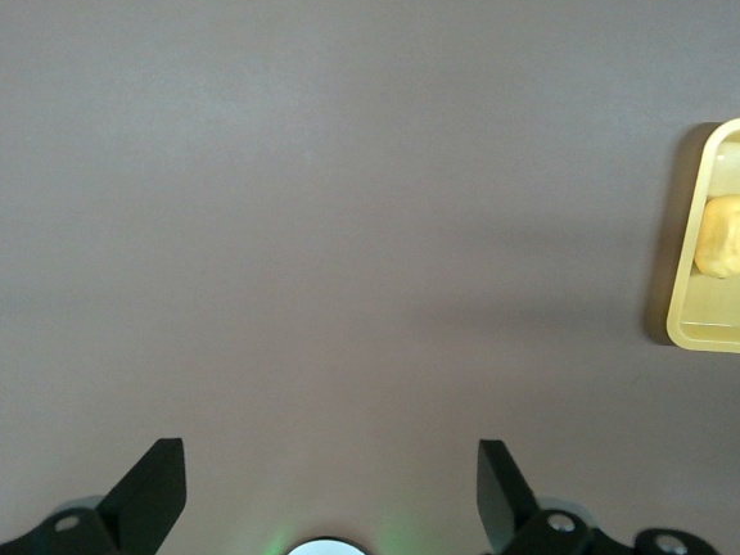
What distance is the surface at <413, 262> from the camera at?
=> ~59.4 cm
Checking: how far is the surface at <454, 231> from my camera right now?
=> ~58.5 cm
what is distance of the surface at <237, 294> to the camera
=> ~61.0 cm
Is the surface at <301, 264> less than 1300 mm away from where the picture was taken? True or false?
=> true
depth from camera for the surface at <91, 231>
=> ~60.0 cm
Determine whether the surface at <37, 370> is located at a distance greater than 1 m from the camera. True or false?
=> false
